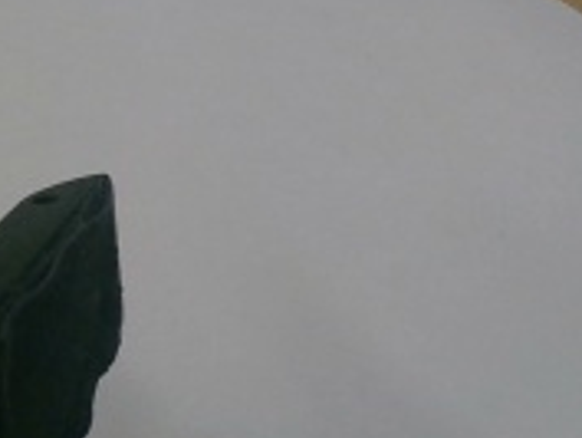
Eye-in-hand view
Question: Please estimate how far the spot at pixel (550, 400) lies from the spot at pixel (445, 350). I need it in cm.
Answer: 3.3 centimeters

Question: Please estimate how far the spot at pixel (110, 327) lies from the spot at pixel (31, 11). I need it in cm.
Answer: 19.3 centimeters

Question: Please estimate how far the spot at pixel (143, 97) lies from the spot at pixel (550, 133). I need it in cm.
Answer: 17.8 centimeters

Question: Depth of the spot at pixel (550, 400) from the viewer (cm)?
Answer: 20.6 centimeters

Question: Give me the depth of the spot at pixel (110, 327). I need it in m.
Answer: 0.094 meters

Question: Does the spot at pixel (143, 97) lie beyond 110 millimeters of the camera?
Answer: yes

